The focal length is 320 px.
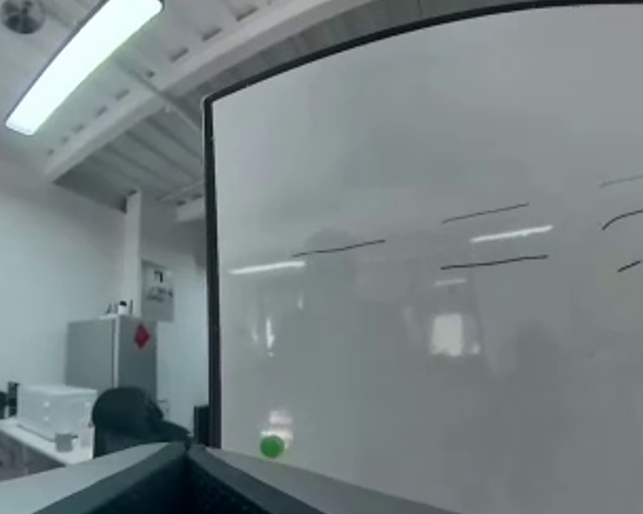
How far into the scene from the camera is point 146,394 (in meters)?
0.817

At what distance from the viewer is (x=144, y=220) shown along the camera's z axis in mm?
3041

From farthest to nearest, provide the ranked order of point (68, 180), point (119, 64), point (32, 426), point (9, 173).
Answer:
point (68, 180) → point (9, 173) → point (119, 64) → point (32, 426)

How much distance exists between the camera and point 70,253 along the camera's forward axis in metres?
2.259

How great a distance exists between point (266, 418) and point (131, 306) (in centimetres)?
254.4

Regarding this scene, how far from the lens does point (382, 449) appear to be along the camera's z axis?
1.268ft

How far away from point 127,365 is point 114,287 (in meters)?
1.096

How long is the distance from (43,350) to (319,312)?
2.638 meters

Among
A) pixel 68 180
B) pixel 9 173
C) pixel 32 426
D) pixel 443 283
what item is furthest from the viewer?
pixel 68 180

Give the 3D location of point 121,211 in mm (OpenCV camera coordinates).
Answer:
(-2116, -543, 2980)

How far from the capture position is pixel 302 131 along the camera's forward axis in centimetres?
54.0

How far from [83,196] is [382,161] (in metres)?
3.153

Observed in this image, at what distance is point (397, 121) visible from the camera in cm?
50.9

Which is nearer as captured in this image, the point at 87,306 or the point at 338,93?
the point at 338,93

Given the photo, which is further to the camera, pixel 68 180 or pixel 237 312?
pixel 68 180

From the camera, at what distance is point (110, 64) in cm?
162.4

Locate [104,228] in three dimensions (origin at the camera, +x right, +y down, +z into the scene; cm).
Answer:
(-214.5, -33.3, 270.8)

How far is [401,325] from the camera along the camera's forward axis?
429mm

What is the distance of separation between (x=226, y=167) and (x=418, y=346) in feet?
1.376

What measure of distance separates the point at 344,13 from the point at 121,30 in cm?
136.3

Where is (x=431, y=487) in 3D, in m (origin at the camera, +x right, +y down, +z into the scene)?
(0.157, 0.275, 0.362)

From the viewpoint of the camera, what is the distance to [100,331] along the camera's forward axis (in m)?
1.955
